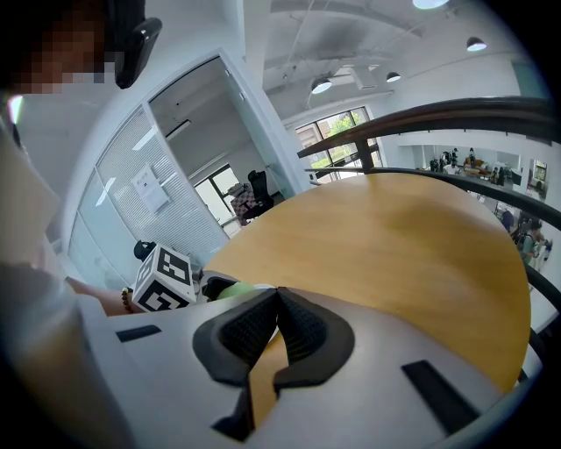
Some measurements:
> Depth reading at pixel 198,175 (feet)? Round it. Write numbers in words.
twelve feet
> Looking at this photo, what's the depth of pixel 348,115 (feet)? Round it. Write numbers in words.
fourteen feet
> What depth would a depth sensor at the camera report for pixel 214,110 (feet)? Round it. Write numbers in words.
nine feet
